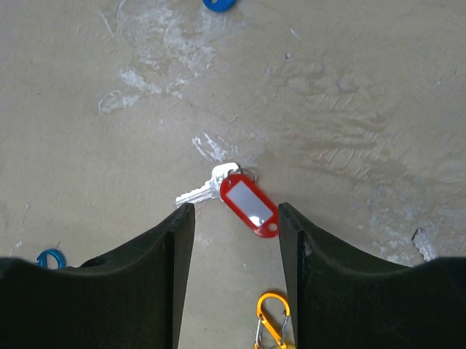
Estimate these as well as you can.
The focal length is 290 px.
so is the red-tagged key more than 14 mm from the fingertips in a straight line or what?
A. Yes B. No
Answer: A.
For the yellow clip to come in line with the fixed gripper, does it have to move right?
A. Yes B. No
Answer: B.
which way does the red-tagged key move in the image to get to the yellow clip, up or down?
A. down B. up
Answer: A.
